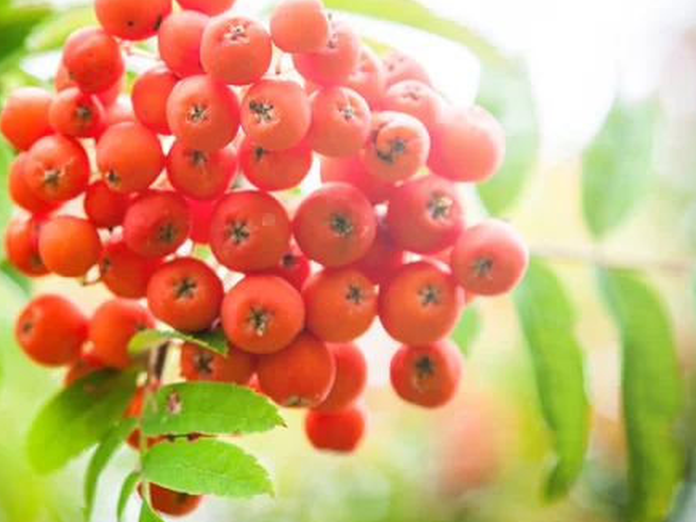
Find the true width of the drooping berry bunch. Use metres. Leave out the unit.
0.062
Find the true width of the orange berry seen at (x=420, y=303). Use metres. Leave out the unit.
0.010
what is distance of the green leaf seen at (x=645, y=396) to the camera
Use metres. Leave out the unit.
0.172
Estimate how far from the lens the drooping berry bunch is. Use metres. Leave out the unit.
0.131
